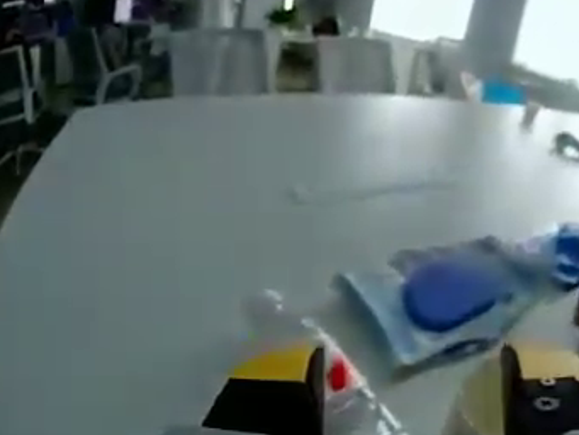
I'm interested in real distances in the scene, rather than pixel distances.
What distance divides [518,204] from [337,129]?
409 millimetres

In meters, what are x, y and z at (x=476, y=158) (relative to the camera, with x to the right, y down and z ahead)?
(0.383, -0.122, 0.669)

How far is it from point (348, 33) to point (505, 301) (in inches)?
137.39

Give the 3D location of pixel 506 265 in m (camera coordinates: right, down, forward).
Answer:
(0.236, 0.058, 0.344)

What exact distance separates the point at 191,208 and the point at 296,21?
3290 mm

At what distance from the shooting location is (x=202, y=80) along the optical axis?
130.2 centimetres

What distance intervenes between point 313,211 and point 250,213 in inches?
3.21

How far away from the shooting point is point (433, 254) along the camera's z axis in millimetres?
368

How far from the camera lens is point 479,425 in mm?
135

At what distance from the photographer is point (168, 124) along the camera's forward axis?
0.729 m

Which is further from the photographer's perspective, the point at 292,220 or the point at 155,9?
the point at 155,9

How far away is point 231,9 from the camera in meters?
2.374

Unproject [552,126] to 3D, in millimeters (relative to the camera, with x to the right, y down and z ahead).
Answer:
(966, -344, 1056)

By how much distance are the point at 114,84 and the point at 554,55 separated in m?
3.149

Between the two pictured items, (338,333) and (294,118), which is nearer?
(338,333)

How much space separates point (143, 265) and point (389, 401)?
0.269 metres

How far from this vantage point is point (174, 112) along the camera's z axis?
2.660 ft

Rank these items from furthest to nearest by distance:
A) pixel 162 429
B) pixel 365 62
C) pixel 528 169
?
pixel 365 62 → pixel 528 169 → pixel 162 429

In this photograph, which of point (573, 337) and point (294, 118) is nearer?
point (573, 337)

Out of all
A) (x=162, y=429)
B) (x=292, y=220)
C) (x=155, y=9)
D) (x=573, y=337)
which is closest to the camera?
(x=162, y=429)

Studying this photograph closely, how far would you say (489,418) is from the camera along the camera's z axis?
136mm

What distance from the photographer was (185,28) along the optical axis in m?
2.261

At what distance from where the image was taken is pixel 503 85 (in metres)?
1.597
